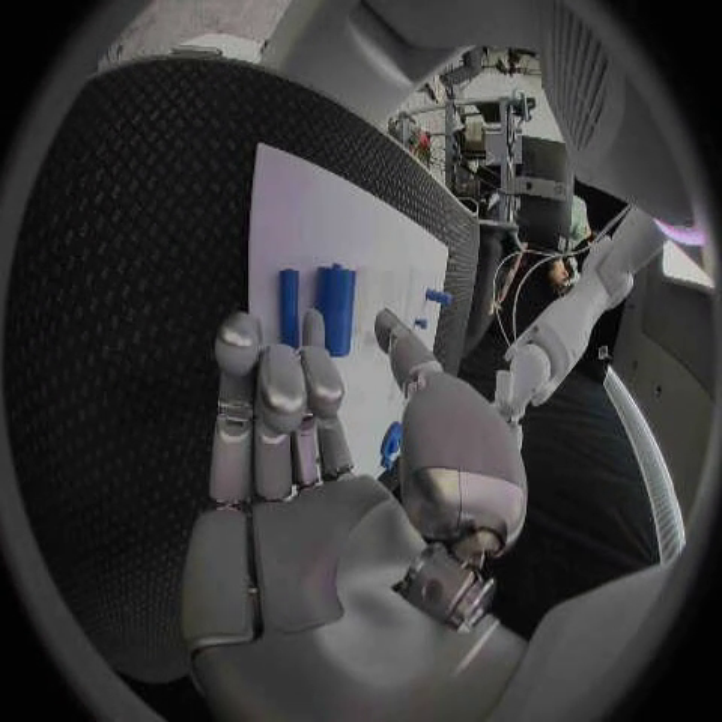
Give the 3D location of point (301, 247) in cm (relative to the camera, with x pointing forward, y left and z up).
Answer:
(14.9, 4.4, 7.2)

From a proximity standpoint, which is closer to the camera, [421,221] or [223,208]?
[223,208]

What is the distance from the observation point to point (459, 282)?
485mm

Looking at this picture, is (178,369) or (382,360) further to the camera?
(382,360)

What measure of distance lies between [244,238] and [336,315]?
8.4 cm

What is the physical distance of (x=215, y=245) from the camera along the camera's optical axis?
0.346ft

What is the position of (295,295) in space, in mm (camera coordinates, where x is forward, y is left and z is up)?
(141, 44, 38)

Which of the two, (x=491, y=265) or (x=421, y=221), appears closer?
(x=421, y=221)

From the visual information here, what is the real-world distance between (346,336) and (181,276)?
0.128 metres

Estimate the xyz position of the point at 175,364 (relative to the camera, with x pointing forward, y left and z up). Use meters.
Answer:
(0.103, 0.122, -0.003)

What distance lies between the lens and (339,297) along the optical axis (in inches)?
6.04

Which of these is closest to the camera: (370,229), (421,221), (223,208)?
(223,208)

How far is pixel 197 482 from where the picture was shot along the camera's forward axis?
5.05 inches

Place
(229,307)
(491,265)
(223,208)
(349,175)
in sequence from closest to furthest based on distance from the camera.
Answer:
(223,208)
(229,307)
(349,175)
(491,265)

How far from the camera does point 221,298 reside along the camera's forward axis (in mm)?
118

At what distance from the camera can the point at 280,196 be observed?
0.124m

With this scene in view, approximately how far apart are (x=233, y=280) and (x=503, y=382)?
41.0cm

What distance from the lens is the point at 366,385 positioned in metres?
0.266

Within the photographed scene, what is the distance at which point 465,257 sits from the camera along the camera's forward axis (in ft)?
1.588

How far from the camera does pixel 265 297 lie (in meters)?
0.139

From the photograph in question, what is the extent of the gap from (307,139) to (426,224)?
0.750ft

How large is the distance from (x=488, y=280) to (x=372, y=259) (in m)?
1.328
